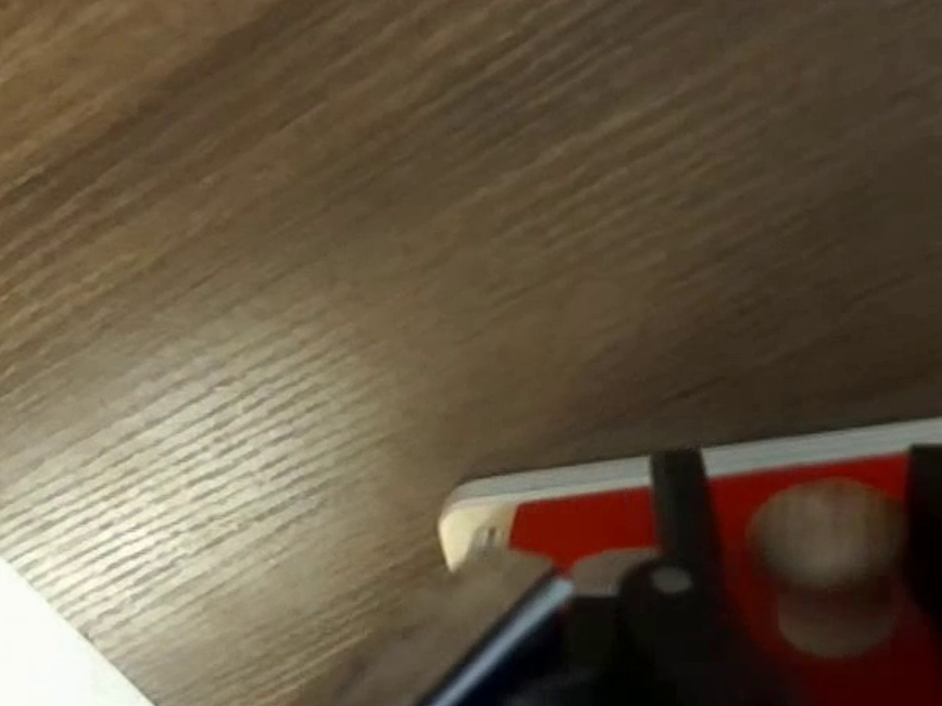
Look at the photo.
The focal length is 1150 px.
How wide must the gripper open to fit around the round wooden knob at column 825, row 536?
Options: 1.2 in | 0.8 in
0.8 in
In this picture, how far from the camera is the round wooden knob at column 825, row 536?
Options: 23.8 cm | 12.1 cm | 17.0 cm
17.0 cm
